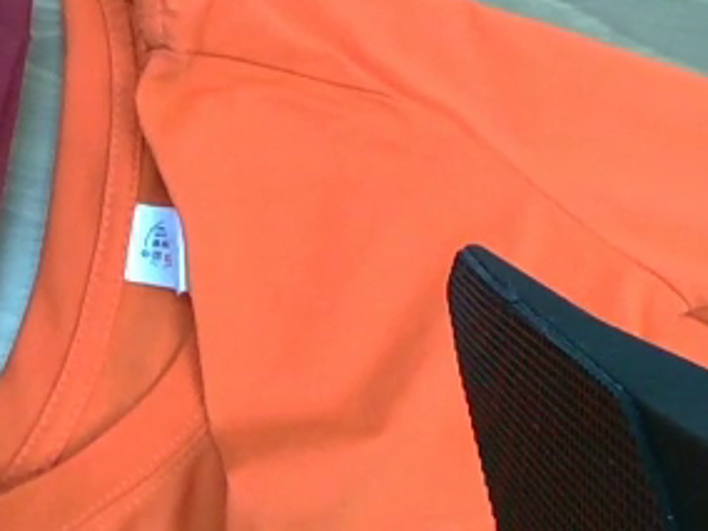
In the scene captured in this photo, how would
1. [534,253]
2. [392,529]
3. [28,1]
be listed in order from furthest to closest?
[534,253] > [392,529] > [28,1]

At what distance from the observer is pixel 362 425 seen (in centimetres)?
31.5

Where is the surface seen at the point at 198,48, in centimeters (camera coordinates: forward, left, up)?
(32.3, 5.3, 7.4)

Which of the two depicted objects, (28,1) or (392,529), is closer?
(28,1)

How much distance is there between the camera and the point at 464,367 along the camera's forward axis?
15.0cm

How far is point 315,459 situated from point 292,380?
0.025m

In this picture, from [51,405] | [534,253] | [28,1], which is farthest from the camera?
[534,253]

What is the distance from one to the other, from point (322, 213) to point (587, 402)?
0.231m

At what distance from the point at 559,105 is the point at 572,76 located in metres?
0.014

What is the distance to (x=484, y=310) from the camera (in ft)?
0.450

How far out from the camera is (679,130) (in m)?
0.376

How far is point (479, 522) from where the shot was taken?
0.331m

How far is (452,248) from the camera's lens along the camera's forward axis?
1.114ft

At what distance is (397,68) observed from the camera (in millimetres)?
345

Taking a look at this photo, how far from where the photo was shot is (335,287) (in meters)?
0.323

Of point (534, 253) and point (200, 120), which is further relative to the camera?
point (534, 253)

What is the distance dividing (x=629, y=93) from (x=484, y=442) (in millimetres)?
262

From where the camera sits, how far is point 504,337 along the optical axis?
0.128 metres

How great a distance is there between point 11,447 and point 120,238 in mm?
72

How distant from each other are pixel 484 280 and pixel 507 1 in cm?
26.1

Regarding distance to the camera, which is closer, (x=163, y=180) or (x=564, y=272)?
(x=163, y=180)

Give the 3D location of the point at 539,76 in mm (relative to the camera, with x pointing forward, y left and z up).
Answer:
(362, -67, 70)

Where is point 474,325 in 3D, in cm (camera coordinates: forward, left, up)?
(14.3, -1.7, -0.8)
